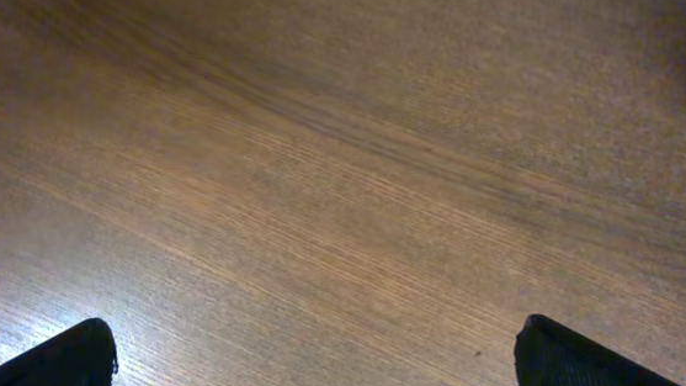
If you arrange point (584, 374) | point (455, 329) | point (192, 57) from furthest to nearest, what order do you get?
point (192, 57), point (455, 329), point (584, 374)

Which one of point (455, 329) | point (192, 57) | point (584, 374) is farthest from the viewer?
point (192, 57)

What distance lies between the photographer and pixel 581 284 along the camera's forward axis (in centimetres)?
23.3

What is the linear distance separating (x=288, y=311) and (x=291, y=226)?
52 millimetres

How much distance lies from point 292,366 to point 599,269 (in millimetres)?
186

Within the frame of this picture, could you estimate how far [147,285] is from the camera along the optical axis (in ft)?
0.81

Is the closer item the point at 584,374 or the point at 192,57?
the point at 584,374

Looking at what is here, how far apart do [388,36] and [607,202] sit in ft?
0.56

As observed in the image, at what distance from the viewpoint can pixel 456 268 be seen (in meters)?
0.24

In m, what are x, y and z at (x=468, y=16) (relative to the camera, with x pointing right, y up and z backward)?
(0.083, 0.116, -0.269)

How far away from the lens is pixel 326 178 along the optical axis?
25.4cm

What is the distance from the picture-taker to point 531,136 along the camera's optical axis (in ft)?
0.82

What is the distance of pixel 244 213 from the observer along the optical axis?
0.828 ft

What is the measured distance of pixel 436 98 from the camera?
260mm

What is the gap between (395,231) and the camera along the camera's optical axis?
245 mm

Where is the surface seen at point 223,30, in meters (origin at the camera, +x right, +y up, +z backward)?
(-0.084, 0.114, -0.278)

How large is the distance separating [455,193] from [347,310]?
9.6cm

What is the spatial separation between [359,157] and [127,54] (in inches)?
7.21

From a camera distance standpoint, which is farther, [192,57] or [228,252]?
[192,57]

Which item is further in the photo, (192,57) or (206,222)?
(192,57)

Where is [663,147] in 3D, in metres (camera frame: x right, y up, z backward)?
(0.190, 0.027, -0.246)

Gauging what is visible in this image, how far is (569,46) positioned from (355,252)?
7.44 inches

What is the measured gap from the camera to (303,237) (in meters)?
0.25
